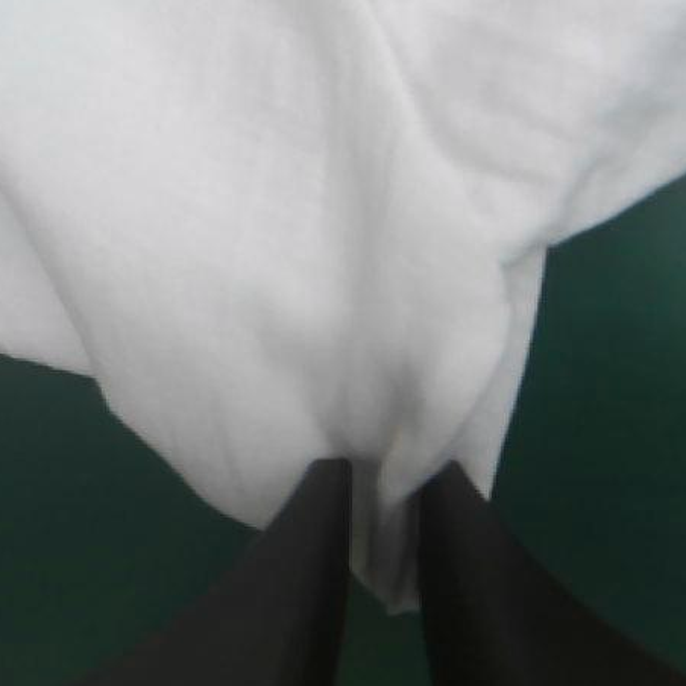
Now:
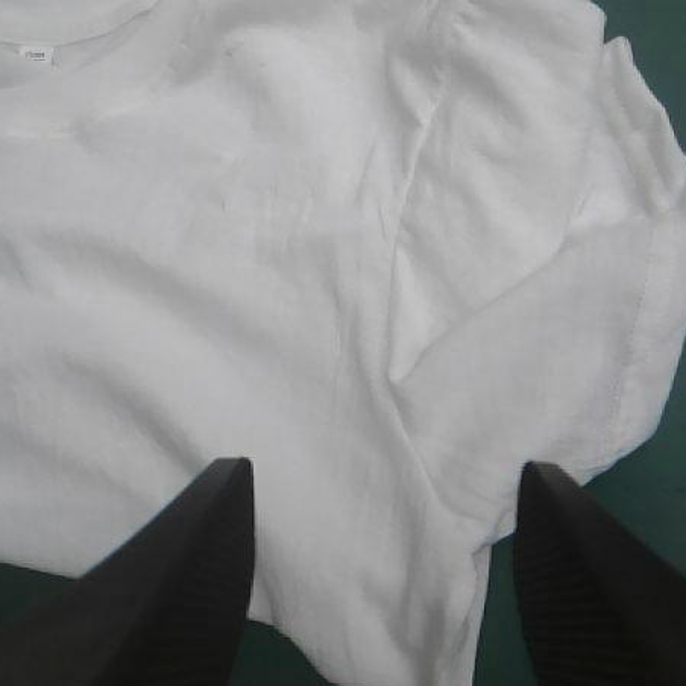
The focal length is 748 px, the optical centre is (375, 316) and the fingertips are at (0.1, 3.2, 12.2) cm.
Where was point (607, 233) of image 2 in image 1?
out of view
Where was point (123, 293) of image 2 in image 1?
out of view
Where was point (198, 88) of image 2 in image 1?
out of view
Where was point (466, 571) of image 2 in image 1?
[487, 304]
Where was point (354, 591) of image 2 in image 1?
[238, 340]
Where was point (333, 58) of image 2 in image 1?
out of view
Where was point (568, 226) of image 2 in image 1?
out of view
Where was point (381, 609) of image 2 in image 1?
[297, 375]
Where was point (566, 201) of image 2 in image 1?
out of view
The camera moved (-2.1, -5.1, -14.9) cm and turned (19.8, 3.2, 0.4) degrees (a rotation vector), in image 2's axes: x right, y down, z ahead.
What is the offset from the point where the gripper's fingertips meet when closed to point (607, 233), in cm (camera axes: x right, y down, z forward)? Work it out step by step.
In image 1: out of view, so can't triangulate
Depth ≈ 26.6 cm
Right of the camera = (x - centre x) × depth / focal length = (607 - 375) × 26.6 / 748 = 8.3 cm
Down from the camera = (y - centre y) × depth / focal length = (233 - 316) × 26.6 / 748 = -3.0 cm
From the fingertips = (right, down, depth) - fingertips = (8.3, -3.0, 26.6) - (0.1, 3.2, 12.2) = (8.2, -6.2, 14.4) cm
Between the fingers? no
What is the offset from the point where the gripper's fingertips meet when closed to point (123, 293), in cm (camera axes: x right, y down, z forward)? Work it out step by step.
In image 1: out of view, so can't triangulate
Depth ≈ 29.5 cm
Right of the camera = (x - centre x) × depth / focal length = (123 - 375) × 29.5 / 748 = -9.9 cm
Down from the camera = (y - centre y) × depth / focal length = (293 - 316) × 29.5 / 748 = -0.9 cm
From the fingertips = (right, down, depth) - fingertips = (-9.9, -0.9, 29.5) - (0.1, 3.2, 12.2) = (-10.0, -4.1, 17.3) cm
Between the fingers? no
